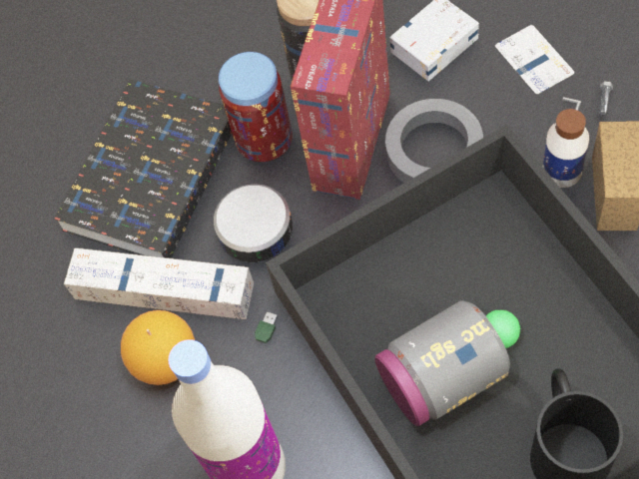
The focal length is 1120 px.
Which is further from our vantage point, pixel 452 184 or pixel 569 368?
pixel 452 184

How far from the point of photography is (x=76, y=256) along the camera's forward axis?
121.7 centimetres

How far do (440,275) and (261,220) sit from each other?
8.06 inches

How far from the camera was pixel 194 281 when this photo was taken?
1.19m

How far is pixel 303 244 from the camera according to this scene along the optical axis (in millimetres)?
1157

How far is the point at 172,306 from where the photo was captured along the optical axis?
3.968ft

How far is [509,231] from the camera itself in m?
1.22

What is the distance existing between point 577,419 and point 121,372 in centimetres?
47.6

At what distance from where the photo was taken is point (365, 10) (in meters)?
1.12

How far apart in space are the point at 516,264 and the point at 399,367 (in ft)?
0.69

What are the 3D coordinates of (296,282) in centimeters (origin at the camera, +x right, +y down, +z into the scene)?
(-2.5, 4.7, 120.2)

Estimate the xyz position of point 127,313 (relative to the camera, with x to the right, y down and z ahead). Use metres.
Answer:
(-0.211, 0.082, 1.225)

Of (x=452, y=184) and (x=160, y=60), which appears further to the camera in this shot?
(x=160, y=60)

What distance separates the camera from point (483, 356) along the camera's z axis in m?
1.07

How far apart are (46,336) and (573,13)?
0.73 meters

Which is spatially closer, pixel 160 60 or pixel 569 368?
pixel 569 368

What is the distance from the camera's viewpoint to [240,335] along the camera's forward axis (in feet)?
3.93

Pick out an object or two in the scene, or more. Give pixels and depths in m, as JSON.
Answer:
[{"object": "jar", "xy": [443, 362], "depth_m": 1.068}, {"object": "mug", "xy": [575, 434], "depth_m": 1.106}, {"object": "box", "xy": [619, 176], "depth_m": 1.159}]
